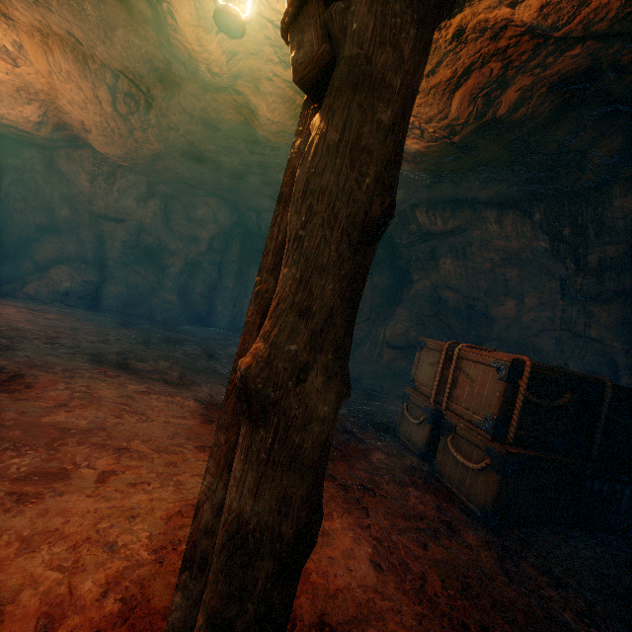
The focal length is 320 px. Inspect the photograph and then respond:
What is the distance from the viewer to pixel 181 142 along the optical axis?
7488 millimetres

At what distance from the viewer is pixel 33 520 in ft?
6.16

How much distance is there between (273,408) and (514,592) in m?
2.71

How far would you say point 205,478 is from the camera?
1428 mm

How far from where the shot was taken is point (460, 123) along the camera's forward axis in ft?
13.4

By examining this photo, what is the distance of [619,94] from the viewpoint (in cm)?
387

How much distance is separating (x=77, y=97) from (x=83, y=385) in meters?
6.64

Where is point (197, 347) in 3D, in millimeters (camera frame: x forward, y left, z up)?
(7785, 2907, -766)

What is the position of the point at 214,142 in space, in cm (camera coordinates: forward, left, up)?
(723, 232, 397)

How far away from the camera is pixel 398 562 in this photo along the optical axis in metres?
2.36

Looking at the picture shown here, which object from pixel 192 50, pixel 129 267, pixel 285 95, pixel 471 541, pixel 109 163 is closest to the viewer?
pixel 471 541

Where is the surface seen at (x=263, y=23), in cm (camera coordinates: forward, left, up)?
(385, 64, 357)

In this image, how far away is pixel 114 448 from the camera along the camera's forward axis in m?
2.83

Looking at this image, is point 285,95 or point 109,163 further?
point 109,163

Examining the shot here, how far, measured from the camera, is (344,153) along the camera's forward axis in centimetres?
110

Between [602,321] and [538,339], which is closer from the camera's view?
[602,321]

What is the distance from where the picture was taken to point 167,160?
27.5 ft

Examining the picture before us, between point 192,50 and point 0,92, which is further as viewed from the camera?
point 0,92

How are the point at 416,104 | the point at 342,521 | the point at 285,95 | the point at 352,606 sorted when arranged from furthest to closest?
the point at 285,95 > the point at 416,104 > the point at 342,521 > the point at 352,606

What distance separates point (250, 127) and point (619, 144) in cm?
606

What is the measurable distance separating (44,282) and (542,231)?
13.3 m

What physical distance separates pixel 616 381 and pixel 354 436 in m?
5.60

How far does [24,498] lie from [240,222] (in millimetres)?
12701
